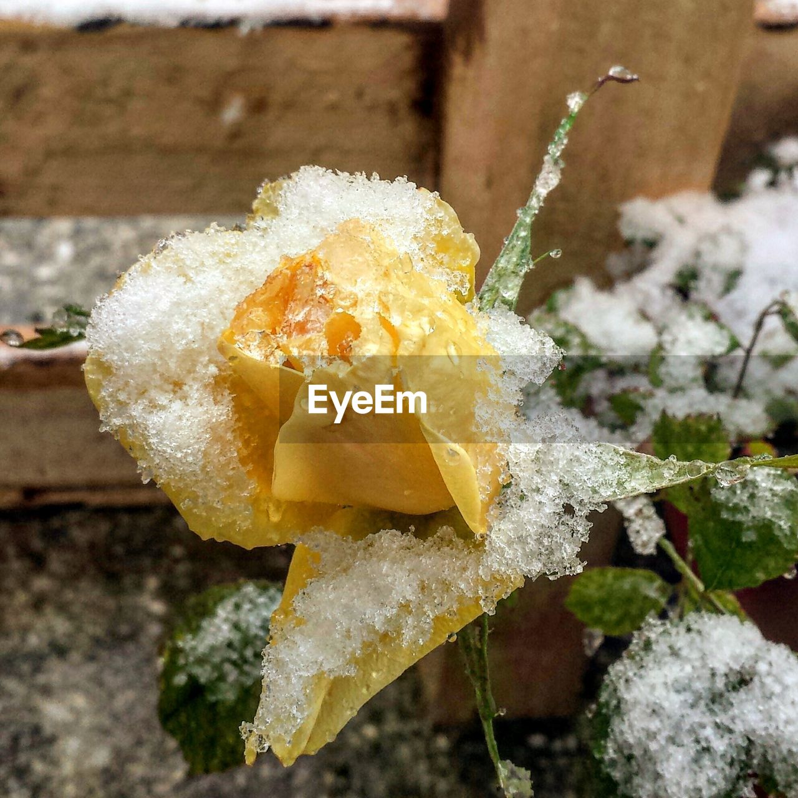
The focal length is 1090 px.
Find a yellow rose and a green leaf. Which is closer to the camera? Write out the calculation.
Yellow rose: pixel (257, 369), depth: about 12.8 cm
Green leaf: pixel (216, 671), depth: about 21.1 cm
Comparison: 12.8 < 21.1
Answer: yellow rose
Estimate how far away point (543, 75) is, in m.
0.225
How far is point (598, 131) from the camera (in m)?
0.236
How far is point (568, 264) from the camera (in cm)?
25.8
